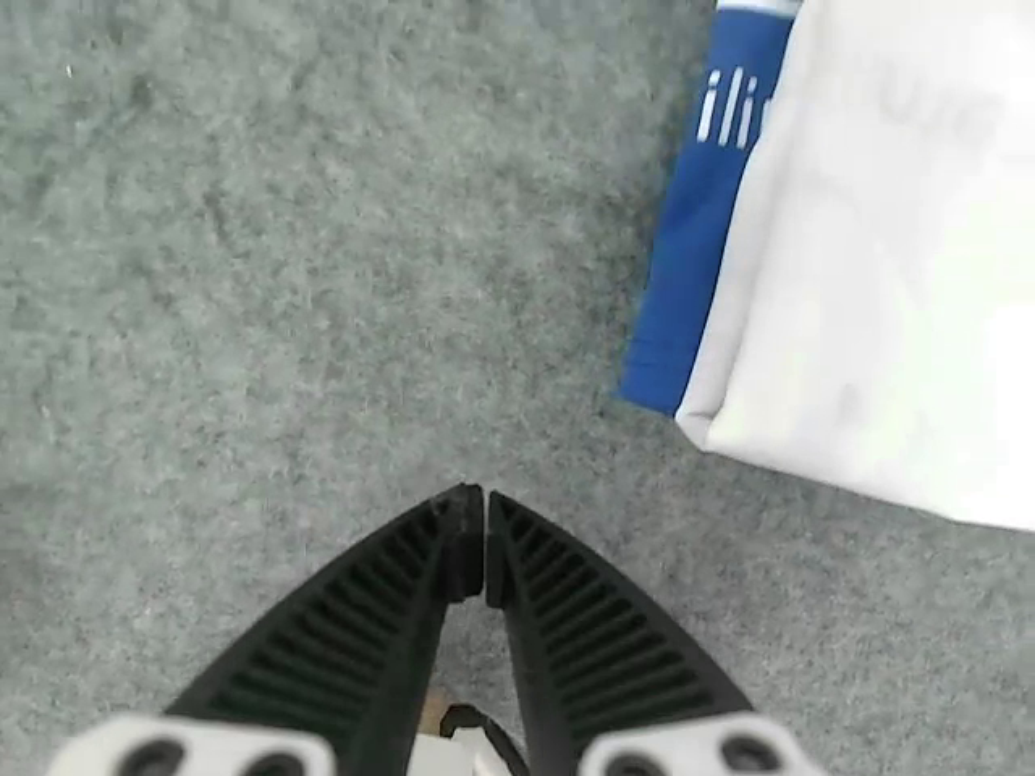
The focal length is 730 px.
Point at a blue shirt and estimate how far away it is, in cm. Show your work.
Location: (704, 225)
Edges: (667, 196), (731, 214)
Span in the image = sqrt((731 - 667)^2 + (214 - 196)^2) = 66 px
Real span ≈ 1.9 cm
Distance from the camera = focal length * real span / span in the image = 730 * 1.9 / 66 = 21.0 cm
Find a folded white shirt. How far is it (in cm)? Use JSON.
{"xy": [891, 259], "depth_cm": 18.8}
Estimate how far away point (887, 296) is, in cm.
18.9
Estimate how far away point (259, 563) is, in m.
0.246
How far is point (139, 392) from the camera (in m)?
0.233
